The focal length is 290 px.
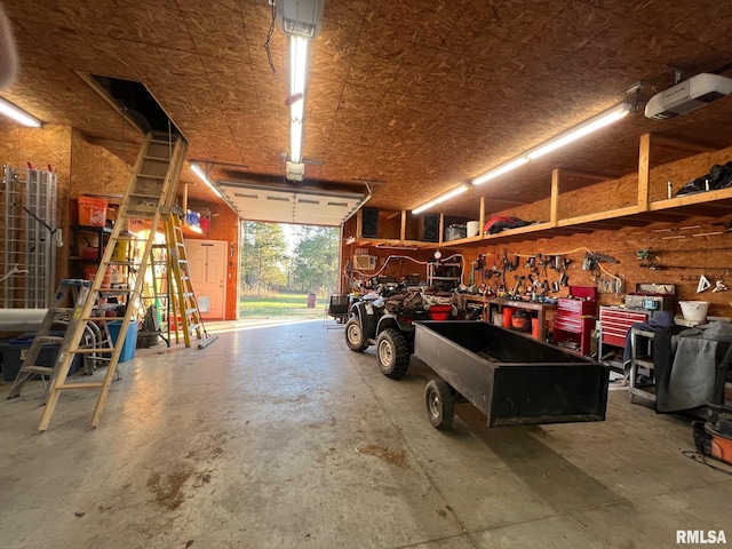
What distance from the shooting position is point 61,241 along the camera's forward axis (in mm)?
3705

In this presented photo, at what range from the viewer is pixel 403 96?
2.94m

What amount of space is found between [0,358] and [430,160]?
605 cm

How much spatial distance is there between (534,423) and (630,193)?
15.8 ft

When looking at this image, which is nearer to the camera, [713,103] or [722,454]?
[722,454]

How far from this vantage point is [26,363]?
289 cm

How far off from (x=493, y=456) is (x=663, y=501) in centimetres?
96

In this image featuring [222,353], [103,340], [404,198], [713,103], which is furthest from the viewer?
[404,198]

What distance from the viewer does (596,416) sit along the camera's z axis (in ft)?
6.55

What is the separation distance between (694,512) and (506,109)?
3.45 metres

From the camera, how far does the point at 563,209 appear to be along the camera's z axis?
19.6ft

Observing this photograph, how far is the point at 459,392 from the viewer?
241cm

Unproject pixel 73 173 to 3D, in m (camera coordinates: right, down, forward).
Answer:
(-3.90, -1.35, 3.90)

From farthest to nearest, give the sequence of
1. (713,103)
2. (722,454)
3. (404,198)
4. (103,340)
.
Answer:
(404,198)
(103,340)
(713,103)
(722,454)

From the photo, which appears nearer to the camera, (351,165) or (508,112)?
(508,112)

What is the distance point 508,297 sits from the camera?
638 centimetres

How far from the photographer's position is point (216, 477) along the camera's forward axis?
6.22 feet

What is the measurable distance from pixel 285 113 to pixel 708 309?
18.5 feet

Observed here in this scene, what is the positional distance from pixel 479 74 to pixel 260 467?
3577 mm

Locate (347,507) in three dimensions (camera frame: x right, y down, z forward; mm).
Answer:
(-109, 1344, 1688)

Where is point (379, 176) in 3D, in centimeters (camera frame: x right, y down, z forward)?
(24, -179, 536)

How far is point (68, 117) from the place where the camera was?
11.8ft

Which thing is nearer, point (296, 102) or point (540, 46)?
point (540, 46)
